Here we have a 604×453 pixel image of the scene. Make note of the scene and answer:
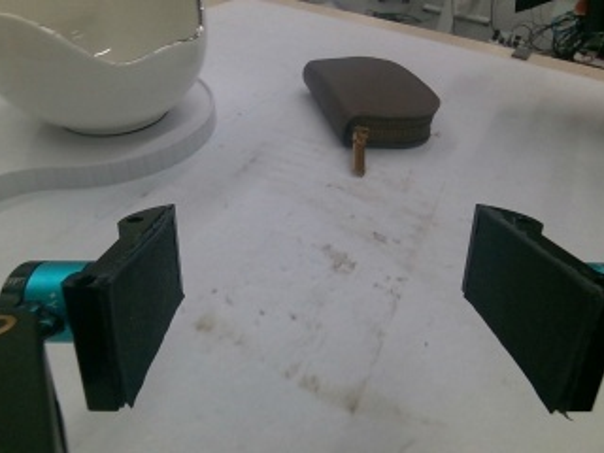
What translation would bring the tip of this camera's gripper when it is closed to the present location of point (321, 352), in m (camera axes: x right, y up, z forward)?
(0.003, -0.046, 0.060)

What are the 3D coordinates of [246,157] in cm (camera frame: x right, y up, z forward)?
(-3.9, 4.7, 28.1)

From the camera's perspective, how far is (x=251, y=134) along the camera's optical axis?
304mm

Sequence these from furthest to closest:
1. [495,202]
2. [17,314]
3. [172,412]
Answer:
[495,202]
[172,412]
[17,314]

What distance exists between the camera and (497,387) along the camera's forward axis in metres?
0.17

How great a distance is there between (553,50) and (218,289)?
9.526 feet

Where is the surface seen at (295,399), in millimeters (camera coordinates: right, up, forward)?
(-3, -66, 157)

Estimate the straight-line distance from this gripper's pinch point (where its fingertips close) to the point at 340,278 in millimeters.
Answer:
95

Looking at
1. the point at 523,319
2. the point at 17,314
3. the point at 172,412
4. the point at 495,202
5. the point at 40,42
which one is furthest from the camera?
the point at 495,202

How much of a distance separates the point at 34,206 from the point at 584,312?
0.825 feet

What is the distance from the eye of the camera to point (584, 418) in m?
0.16

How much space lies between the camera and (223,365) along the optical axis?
165mm

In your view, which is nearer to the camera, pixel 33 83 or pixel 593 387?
pixel 593 387

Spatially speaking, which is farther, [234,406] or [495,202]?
[495,202]

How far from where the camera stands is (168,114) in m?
0.29

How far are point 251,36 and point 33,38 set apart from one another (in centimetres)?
31.8

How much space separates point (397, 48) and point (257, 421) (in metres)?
0.45

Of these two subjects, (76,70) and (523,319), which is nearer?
(523,319)

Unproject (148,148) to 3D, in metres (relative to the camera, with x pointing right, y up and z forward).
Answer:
(-0.097, 0.049, 0.253)

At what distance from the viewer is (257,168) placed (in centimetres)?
27.2

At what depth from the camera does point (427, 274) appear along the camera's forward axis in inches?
8.42

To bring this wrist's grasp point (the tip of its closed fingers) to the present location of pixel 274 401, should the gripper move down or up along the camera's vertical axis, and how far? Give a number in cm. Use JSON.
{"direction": "down", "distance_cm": 5.9}

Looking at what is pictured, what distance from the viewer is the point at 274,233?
0.742 ft

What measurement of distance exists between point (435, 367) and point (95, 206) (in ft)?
0.64

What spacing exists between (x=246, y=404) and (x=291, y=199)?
13.0 centimetres

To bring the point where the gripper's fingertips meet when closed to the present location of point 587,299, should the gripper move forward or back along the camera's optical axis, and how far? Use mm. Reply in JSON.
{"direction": "back", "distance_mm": 45}

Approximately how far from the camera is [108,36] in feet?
0.95
